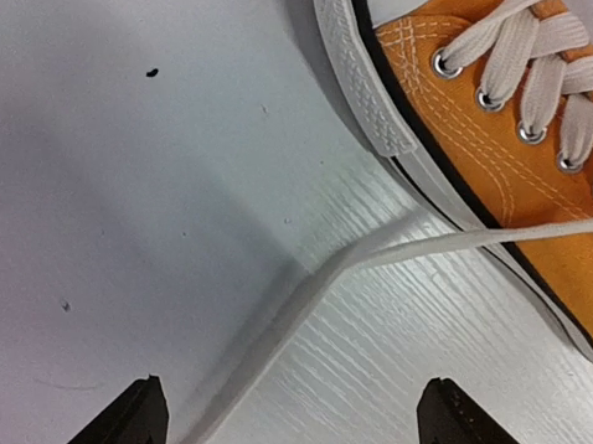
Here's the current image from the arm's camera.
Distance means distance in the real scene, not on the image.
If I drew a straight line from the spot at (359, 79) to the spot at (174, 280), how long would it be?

approx. 9.7 cm

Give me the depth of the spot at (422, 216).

approx. 15.8 cm

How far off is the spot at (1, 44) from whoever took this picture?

approx. 13.2 cm

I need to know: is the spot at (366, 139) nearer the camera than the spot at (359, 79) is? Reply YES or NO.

NO

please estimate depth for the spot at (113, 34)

approx. 13.7 cm

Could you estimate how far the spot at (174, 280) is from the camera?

approx. 15.2 cm

